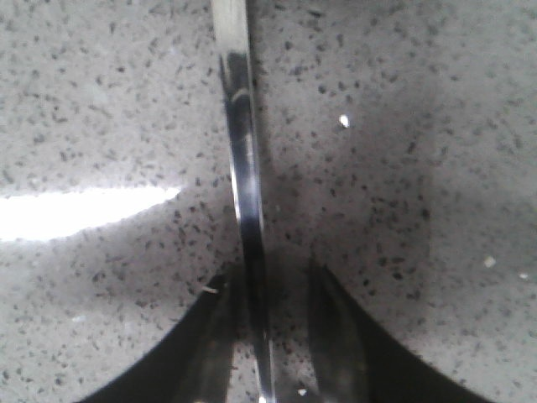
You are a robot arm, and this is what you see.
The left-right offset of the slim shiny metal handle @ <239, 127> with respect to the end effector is 1 centimeter left.
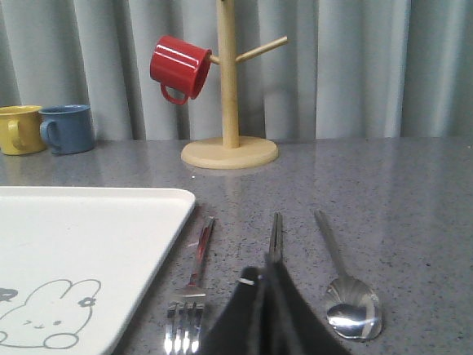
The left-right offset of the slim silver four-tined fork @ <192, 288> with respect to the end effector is 5 centimeters left.
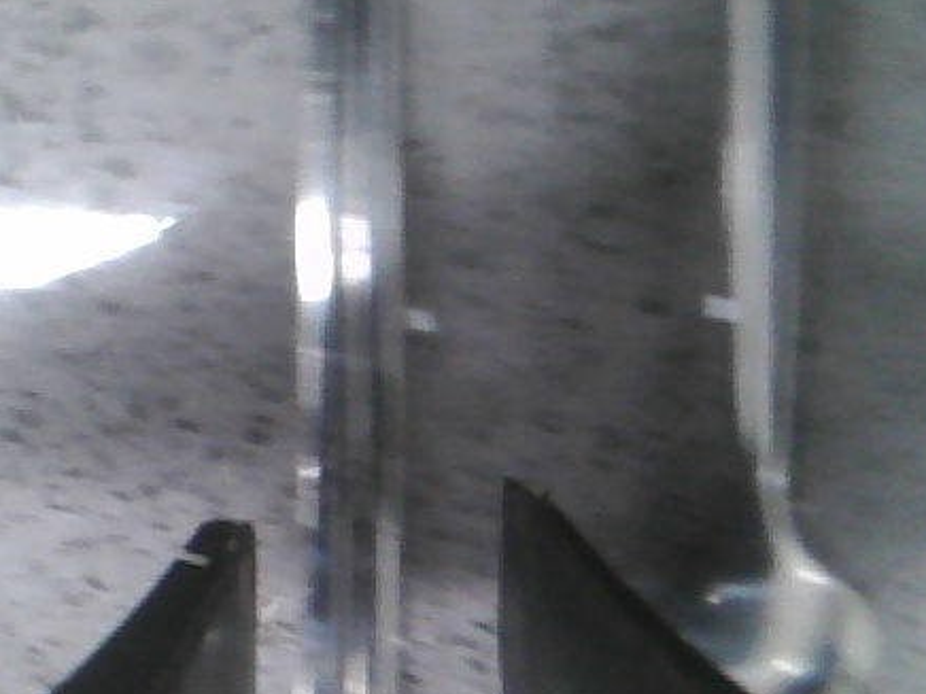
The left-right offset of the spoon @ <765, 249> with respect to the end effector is 5 centimeters right.
